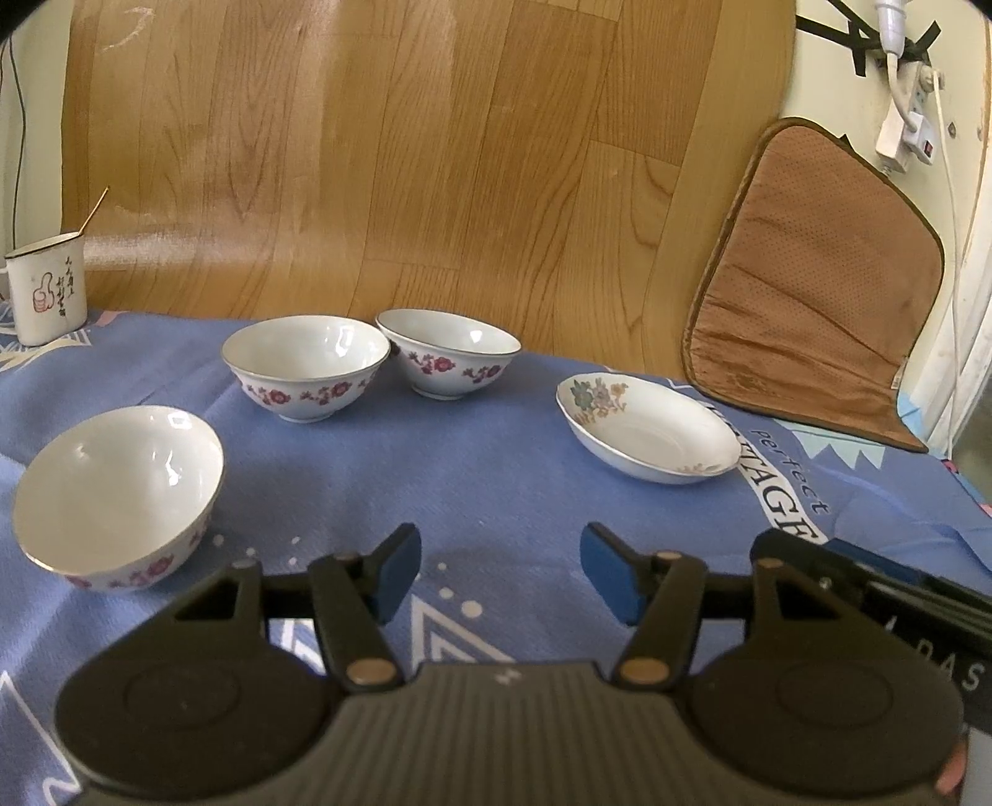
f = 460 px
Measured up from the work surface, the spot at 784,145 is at 24.3 centimetres.
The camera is 13.8 centimetres above the work surface.
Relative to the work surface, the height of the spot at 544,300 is 2.5 centimetres.
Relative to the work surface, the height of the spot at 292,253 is 4.0 centimetres.
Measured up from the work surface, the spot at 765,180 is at 19.8 centimetres.
